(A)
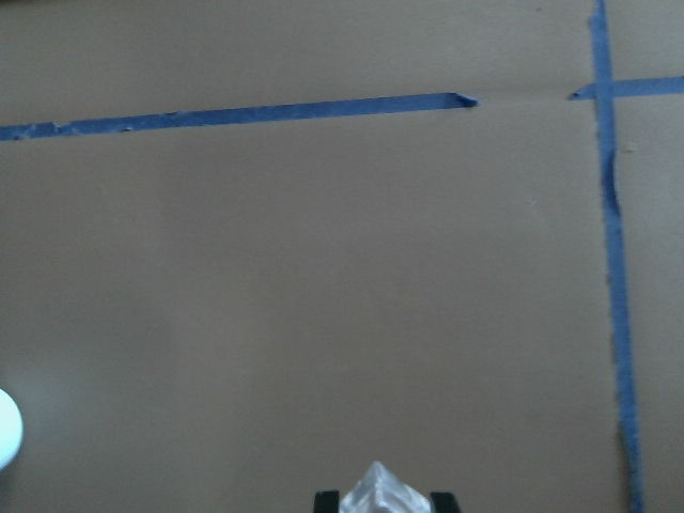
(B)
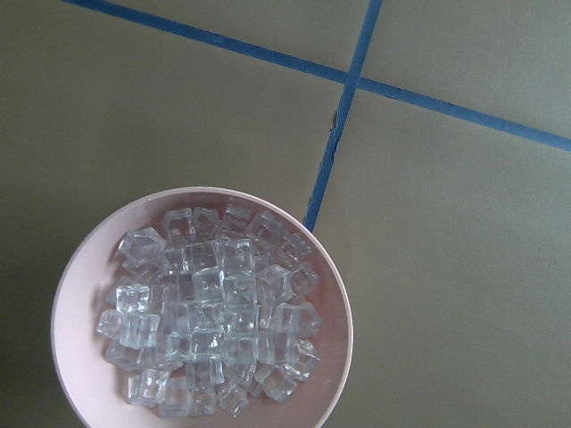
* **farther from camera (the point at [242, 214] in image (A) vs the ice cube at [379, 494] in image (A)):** the point at [242, 214] in image (A)
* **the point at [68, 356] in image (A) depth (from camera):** 31.8 centimetres
